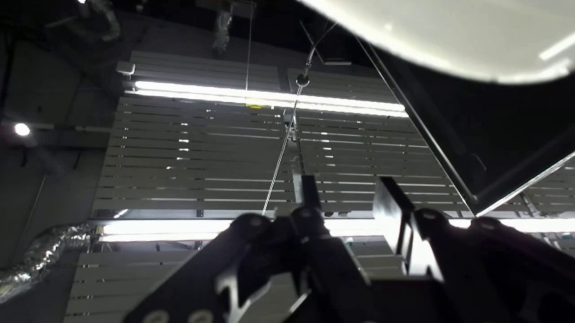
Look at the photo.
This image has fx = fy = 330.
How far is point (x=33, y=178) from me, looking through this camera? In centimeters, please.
336.9 cm
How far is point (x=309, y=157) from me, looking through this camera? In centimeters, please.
413.8 cm
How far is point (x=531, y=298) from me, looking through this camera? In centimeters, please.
10.2 cm
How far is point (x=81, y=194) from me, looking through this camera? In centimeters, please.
342.3 cm
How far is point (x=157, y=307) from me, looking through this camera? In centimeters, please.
7.9 cm
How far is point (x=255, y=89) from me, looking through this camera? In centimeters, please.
425.3 cm
